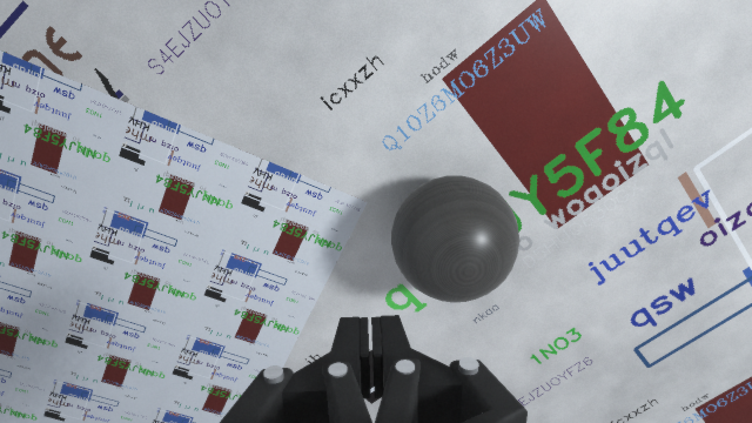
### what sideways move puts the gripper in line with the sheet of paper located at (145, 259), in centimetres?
left by 13 centimetres

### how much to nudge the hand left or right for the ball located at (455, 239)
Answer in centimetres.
right by 4 centimetres

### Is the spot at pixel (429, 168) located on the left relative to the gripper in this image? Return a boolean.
false

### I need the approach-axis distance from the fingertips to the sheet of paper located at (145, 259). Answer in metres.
0.15 metres

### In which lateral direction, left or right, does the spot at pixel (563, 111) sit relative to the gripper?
right

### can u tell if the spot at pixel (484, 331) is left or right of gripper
right

